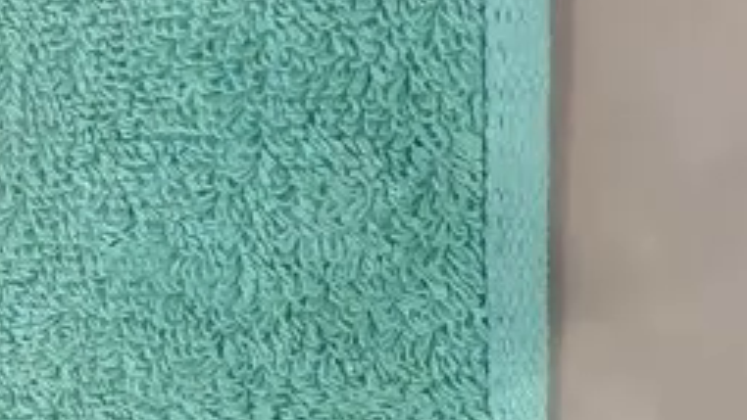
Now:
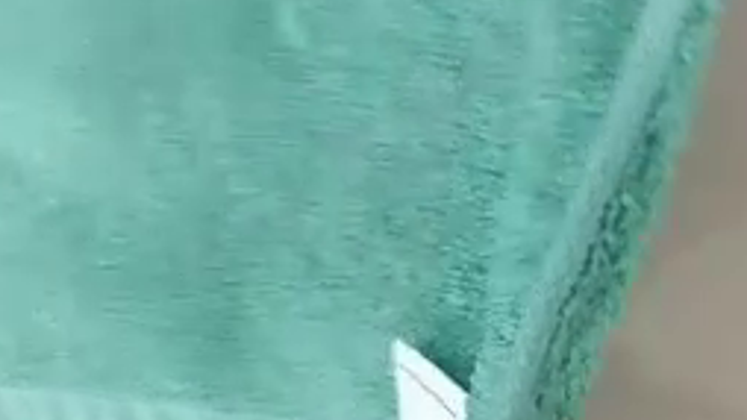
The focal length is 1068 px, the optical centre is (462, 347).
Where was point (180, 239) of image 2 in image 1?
out of view
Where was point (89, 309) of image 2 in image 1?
out of view
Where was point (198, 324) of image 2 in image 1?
out of view
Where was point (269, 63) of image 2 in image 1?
out of view
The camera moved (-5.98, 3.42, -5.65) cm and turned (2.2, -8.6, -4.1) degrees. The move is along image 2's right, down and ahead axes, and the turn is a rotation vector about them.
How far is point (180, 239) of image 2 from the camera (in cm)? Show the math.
In image 1: out of view, so can't triangulate
Depth ≈ 21.5 cm
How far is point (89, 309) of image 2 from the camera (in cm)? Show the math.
In image 1: out of view, so can't triangulate
Depth ≈ 22.5 cm
